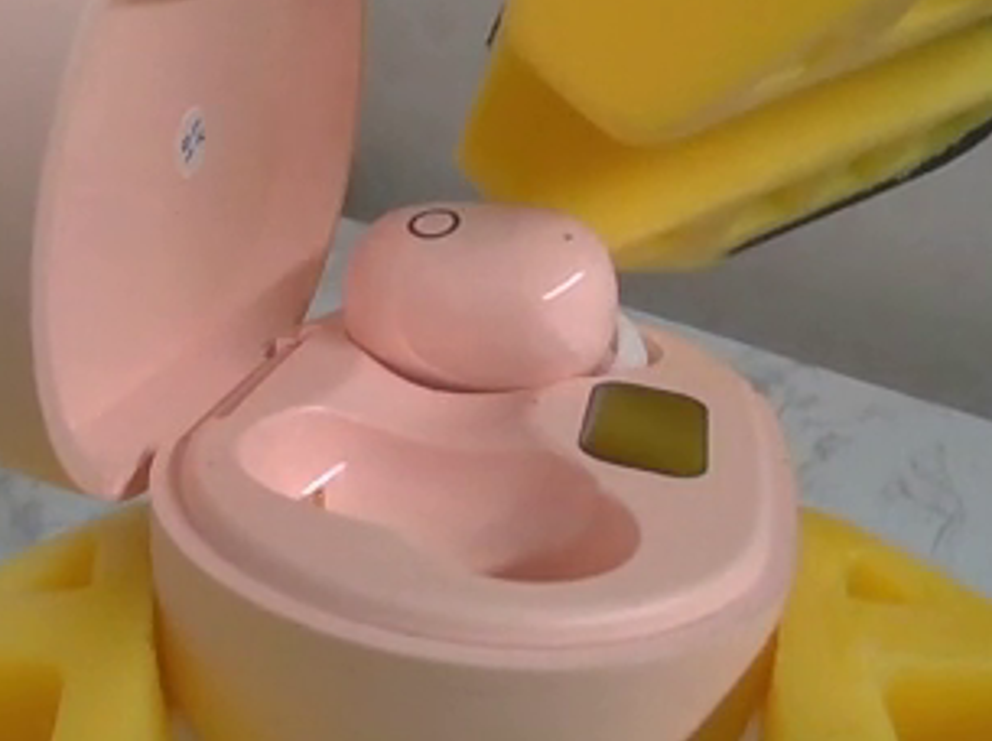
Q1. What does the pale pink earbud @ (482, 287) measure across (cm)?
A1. 1.4 cm

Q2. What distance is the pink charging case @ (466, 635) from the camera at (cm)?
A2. 6.9 cm

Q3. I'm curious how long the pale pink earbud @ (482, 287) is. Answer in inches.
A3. 0.8 in

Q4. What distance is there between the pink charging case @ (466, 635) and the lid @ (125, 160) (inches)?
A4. 1.6 in

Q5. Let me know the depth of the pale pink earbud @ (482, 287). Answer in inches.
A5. 3.7 in

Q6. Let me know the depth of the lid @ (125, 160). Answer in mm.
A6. 89 mm

